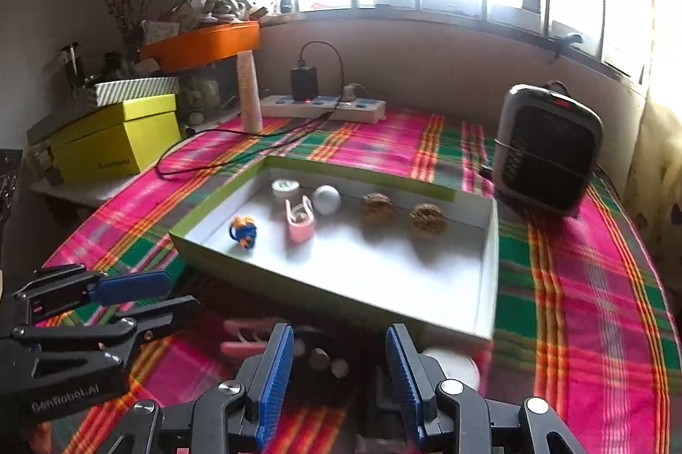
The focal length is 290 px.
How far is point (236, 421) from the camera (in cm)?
6.8
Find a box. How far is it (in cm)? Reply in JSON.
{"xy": [377, 277], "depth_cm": 21.8}
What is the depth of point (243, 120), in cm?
43.5
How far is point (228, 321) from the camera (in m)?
0.18
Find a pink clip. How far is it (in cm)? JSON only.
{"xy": [300, 219], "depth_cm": 24.8}
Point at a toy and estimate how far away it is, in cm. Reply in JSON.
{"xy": [242, 229], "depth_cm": 23.9}
